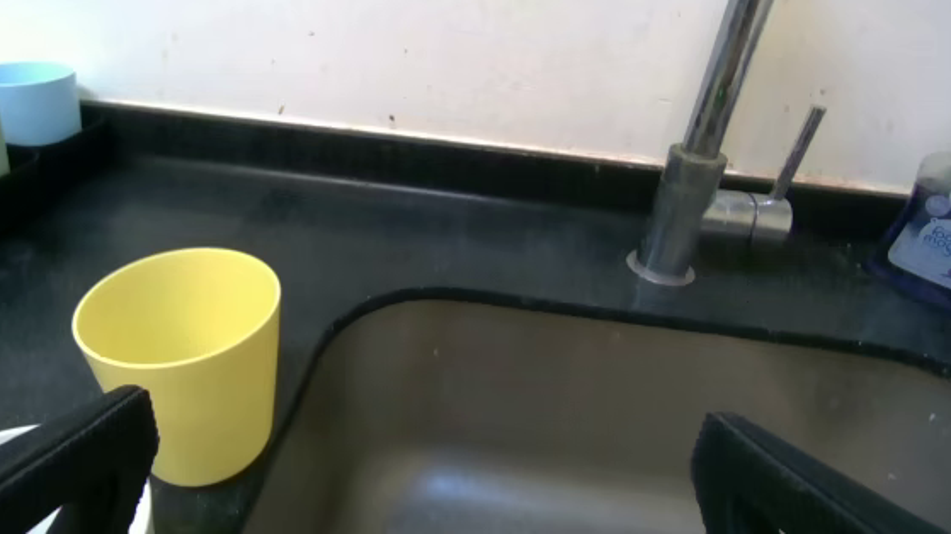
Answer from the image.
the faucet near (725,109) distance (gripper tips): 34 cm.
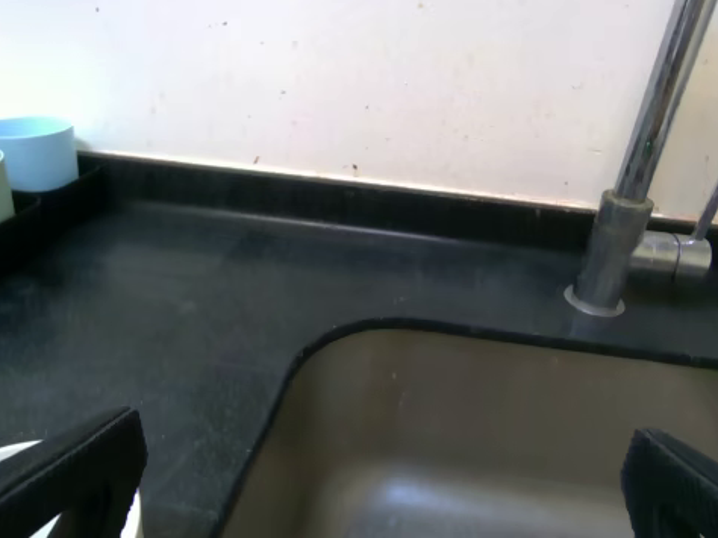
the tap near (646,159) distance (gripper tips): 34 cm.
